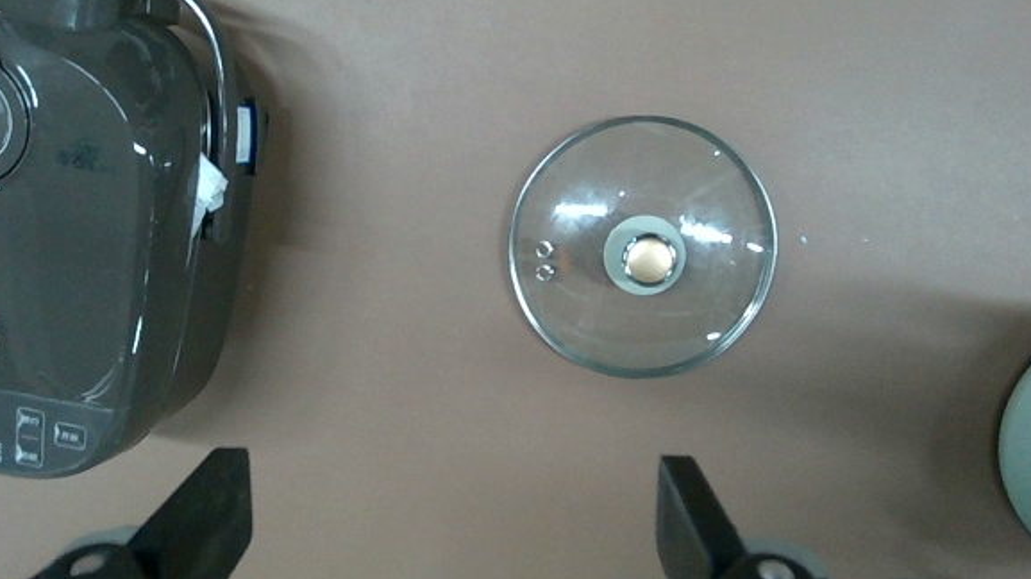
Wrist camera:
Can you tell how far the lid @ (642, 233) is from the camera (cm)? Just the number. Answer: 58.3
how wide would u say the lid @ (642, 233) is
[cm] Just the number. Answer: 24.2
